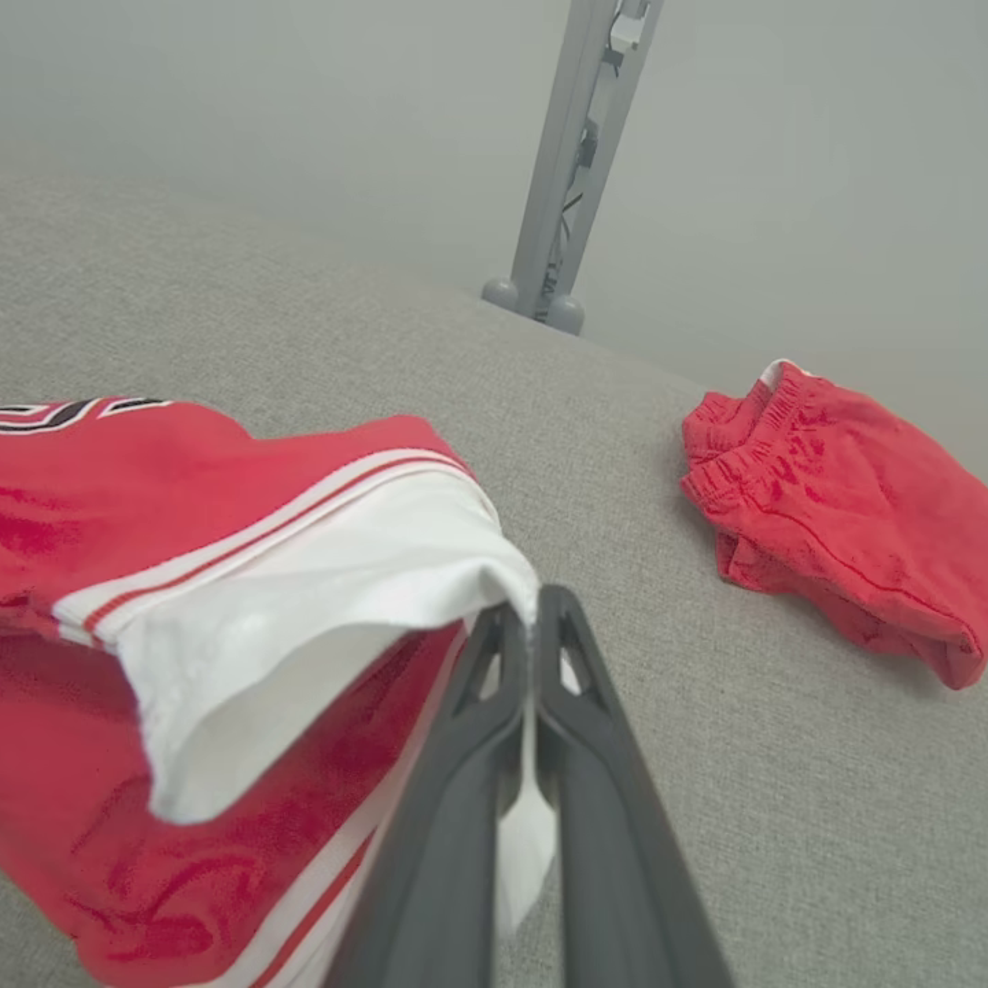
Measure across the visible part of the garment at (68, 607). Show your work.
Actual span ≈ 12.8 cm
Endpoints: (26, 890), (100, 398)
Span in pixels = √((100 − 26)² + (890 − 398)²) = 498 px
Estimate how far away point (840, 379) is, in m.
0.690
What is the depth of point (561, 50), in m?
0.561
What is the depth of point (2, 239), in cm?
35.0
